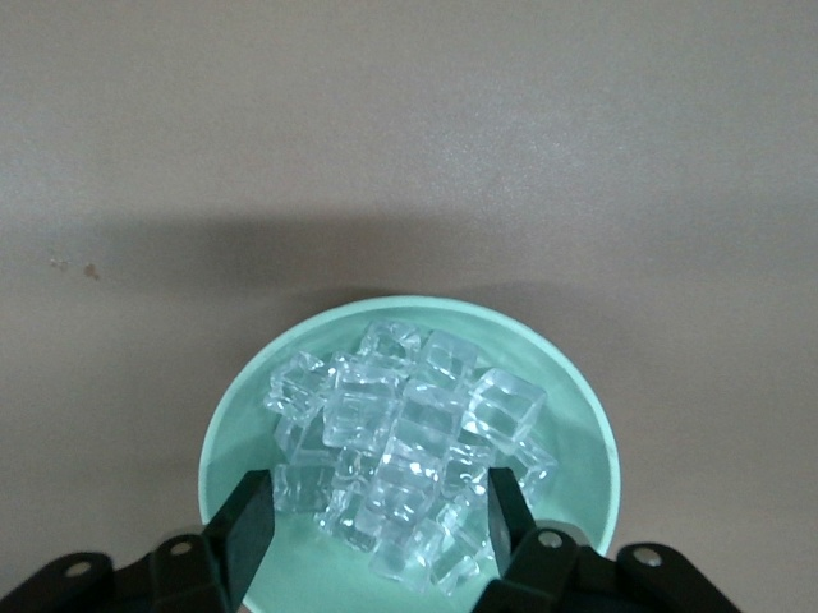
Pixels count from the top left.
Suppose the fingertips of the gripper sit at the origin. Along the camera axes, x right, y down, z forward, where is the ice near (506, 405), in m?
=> [0.047, -0.023, 0.025]
